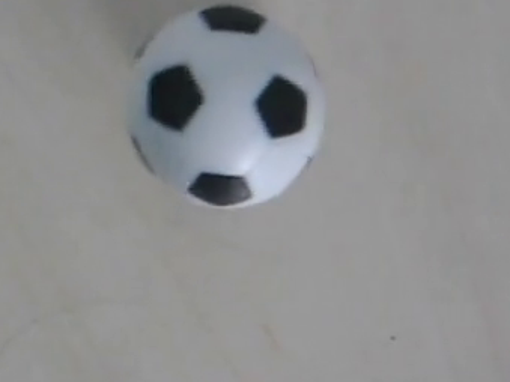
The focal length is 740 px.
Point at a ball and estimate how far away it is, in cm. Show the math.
Location: (226, 100)
Opposite edges: (227, 6), (227, 206)
Apparent size = 206 - 6 = 200 px
Real size ≈ 3.3 cm
Distance from the camera = focal length × real size / apparent size = 740 × 3.3 / 200 = 12.2 cm
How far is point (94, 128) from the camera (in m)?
0.149
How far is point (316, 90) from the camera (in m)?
0.123
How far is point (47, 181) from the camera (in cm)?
15.0
